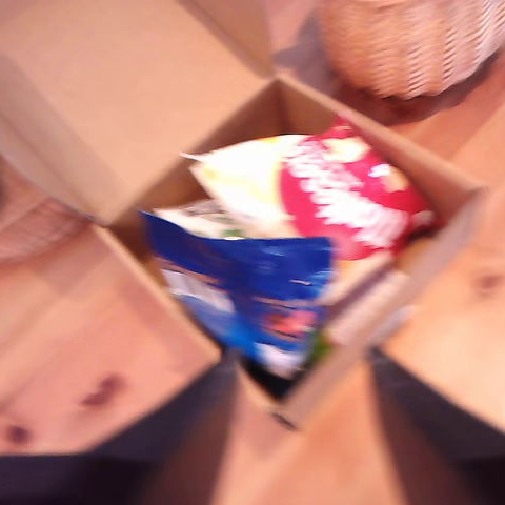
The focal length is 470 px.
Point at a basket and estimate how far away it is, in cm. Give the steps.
Location: (402, 47)
Opposite edges: (325, 48), (497, 48)
Span in the image = 497 - 325 = 172 px
Real span: about 15.1 cm
Distance = focal length * real span / span in the image = 470 * 15.1 / 172 = 41.3 cm
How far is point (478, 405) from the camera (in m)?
0.312
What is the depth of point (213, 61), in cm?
41.2
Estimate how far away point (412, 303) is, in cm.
35.3
